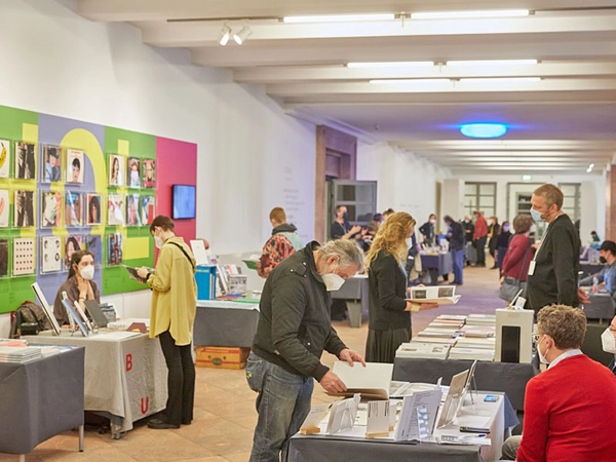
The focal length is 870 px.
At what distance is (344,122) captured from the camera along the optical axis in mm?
16656

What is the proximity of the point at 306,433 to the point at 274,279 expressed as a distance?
73 cm

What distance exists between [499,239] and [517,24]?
41.8ft

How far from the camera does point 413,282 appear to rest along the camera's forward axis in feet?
54.2

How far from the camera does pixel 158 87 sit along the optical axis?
900cm

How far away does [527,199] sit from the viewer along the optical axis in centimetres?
3631

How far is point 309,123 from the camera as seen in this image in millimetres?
15016

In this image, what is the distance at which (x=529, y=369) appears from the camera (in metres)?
4.77

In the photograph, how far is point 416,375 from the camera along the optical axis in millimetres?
4980

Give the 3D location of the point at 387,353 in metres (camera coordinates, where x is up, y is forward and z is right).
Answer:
(-0.79, 5.65, 0.51)

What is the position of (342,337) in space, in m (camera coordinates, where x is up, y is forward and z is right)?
(-1.29, 10.58, 0.42)

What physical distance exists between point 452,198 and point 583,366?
99.2 feet

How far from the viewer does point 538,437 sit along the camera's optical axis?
3.29m

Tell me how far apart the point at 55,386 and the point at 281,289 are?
2.17m

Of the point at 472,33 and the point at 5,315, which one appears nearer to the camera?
the point at 5,315

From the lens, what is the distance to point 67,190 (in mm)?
7207

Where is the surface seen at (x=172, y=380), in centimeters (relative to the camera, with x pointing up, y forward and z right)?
(-106, 620, -96)

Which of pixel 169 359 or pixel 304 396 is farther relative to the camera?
pixel 169 359

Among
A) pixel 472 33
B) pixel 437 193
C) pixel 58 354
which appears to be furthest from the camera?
pixel 437 193

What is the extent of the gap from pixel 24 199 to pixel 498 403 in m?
4.08

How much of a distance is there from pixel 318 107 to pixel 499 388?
31.7 feet

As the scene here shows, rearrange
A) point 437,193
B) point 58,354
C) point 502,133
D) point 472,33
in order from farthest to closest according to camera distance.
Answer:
point 437,193
point 502,133
point 472,33
point 58,354

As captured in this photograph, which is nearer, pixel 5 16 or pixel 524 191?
pixel 5 16
